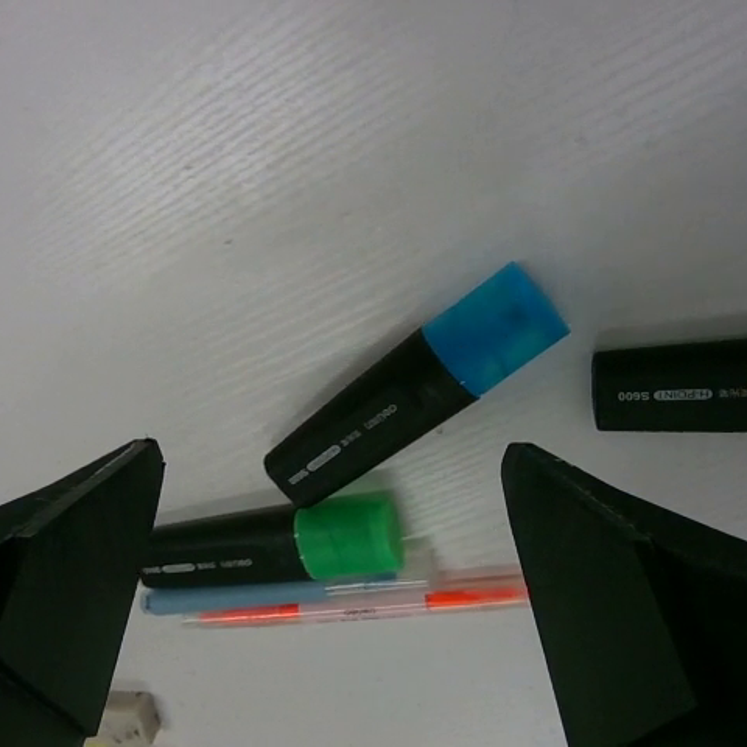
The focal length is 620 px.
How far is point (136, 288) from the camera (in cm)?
20.4
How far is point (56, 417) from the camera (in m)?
0.230
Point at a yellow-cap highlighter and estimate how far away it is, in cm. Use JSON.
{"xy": [708, 402], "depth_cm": 16.2}
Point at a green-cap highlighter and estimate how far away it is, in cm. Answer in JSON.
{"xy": [273, 540], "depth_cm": 20.9}
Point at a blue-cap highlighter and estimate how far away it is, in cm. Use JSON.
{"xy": [413, 405], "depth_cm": 17.9}
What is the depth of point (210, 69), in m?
0.175
